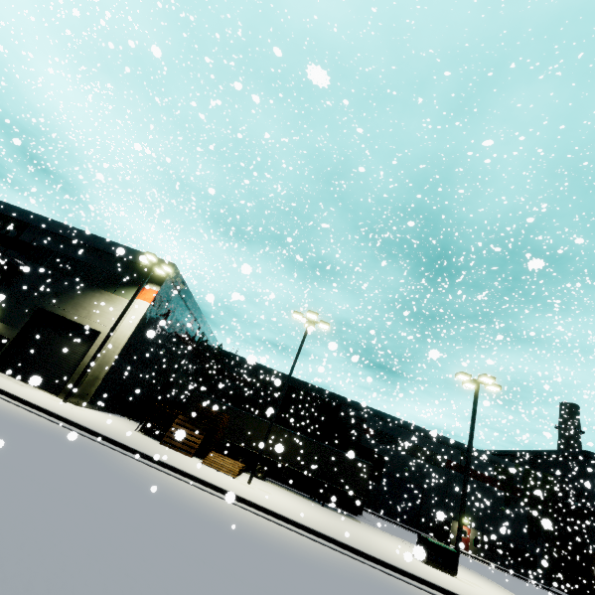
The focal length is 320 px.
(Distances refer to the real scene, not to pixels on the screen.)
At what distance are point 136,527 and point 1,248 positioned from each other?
2695cm

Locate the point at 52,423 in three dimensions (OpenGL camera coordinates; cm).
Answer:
(-966, -498, -1220)

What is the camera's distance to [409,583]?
36.2ft

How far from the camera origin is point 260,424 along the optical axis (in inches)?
997

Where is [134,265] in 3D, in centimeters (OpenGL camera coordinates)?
(-1219, 233, -2342)

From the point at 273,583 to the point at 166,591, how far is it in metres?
2.79

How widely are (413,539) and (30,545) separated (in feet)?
103

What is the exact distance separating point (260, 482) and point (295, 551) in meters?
11.2

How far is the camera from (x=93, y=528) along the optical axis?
5362 millimetres

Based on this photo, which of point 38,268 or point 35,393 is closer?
point 35,393

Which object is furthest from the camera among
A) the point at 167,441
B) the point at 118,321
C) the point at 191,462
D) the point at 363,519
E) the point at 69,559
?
the point at 363,519

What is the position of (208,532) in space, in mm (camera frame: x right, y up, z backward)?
(-2168, -5687, -7553)

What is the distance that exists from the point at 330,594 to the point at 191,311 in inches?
987

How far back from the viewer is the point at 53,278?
22571 mm

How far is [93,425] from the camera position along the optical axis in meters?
14.0

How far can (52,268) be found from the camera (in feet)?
75.6

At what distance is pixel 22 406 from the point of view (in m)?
12.6

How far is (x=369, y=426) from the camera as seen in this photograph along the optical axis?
40.1 m

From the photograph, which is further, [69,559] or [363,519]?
[363,519]

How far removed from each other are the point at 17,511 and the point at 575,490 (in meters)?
57.3

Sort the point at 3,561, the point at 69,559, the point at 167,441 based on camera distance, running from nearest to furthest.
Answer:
the point at 3,561
the point at 69,559
the point at 167,441

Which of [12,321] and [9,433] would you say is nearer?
[9,433]

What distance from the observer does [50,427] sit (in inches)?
449
